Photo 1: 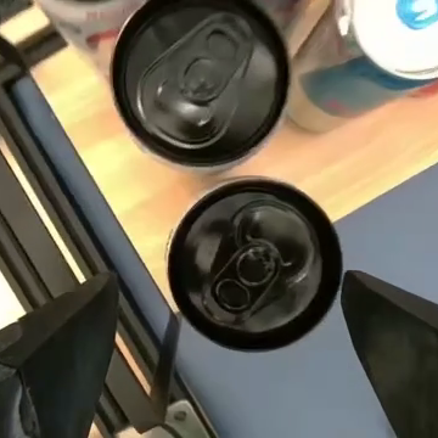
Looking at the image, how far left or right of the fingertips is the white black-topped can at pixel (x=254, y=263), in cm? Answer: 0.9 cm right.
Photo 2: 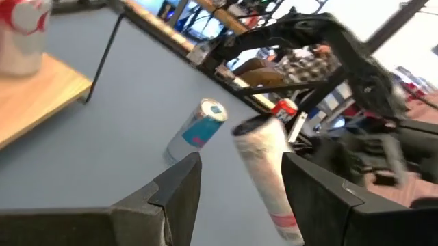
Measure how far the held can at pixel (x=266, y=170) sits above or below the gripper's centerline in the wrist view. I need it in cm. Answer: 7.2 cm down.
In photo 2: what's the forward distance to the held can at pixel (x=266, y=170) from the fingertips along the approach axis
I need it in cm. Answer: 11.2 cm.
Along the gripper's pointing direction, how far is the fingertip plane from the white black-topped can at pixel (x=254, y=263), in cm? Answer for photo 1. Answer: 1.6 cm.
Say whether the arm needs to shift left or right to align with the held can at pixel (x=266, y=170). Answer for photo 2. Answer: Right.
